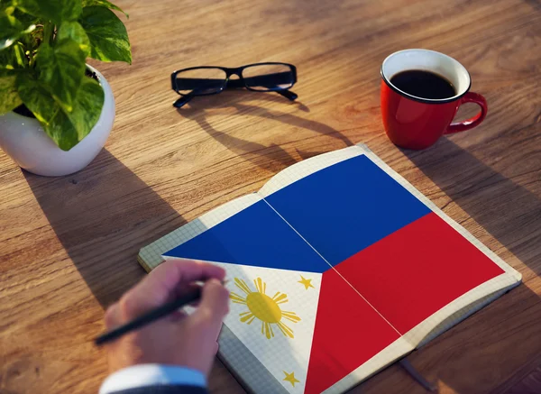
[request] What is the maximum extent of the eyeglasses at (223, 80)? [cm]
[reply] The longest side of the eyeglasses at (223, 80) is approximately 13.4 cm.
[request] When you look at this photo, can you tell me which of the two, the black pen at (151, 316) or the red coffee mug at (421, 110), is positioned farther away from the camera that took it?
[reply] Comparing how far the black pen at (151, 316) and the red coffee mug at (421, 110) are from the camera, the farther is the red coffee mug.
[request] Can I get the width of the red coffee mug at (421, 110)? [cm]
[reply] The real-world width of the red coffee mug at (421, 110) is close to 9.4 cm.
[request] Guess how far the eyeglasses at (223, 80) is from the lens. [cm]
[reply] The camera sees the eyeglasses at (223, 80) at a depth of 98.0 cm.
